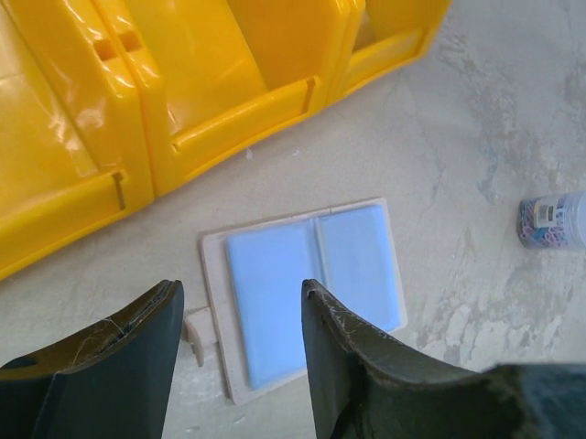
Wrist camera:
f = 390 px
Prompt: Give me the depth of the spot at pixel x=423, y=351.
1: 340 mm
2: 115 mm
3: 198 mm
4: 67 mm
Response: 1: 340 mm

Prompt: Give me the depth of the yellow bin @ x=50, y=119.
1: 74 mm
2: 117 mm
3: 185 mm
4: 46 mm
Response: 3: 185 mm

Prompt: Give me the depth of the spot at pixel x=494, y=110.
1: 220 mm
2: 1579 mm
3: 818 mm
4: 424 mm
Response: 4: 424 mm

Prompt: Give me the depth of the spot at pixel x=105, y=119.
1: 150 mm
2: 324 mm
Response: 1: 150 mm

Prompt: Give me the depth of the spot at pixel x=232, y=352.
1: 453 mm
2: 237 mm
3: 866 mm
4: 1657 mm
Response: 2: 237 mm

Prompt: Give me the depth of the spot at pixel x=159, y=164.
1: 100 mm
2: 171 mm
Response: 2: 171 mm

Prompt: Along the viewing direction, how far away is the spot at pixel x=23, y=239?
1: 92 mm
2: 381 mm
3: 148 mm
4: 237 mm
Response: 3: 148 mm

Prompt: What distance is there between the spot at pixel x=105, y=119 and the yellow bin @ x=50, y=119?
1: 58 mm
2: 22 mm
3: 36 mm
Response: 1: 58 mm

